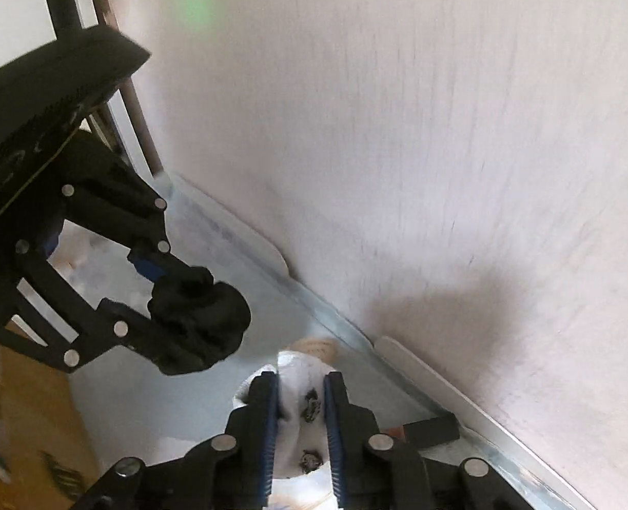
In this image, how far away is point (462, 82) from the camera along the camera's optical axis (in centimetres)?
11.5

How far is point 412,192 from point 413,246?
36mm

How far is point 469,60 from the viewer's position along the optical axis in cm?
10.6

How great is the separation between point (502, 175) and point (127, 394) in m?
0.316

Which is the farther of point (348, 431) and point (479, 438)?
point (479, 438)

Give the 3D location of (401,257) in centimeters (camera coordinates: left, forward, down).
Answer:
(-5.8, 20.4, 0.1)

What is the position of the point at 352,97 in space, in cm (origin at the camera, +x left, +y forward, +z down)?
(-2.3, 16.7, -9.2)

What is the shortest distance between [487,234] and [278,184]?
0.574ft

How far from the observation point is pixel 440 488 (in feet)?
0.181

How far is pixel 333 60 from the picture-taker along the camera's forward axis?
6.24 inches

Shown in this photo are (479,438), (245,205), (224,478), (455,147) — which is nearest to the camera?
(224,478)

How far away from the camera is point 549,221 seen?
0.113 m

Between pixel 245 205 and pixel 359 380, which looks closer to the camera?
pixel 359 380

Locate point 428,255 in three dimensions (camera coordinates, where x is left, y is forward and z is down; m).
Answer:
(-0.070, 0.184, -0.001)

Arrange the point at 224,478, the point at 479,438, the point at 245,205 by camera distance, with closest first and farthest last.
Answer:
1. the point at 224,478
2. the point at 479,438
3. the point at 245,205

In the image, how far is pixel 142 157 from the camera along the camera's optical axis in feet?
1.342

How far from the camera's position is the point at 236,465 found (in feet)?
0.209

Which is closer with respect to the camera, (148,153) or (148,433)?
(148,433)

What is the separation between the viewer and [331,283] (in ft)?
0.909

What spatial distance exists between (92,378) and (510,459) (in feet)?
1.256

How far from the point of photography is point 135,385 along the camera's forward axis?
232 mm

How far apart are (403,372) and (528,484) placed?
14.9 centimetres

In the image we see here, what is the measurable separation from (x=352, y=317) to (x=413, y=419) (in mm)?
104
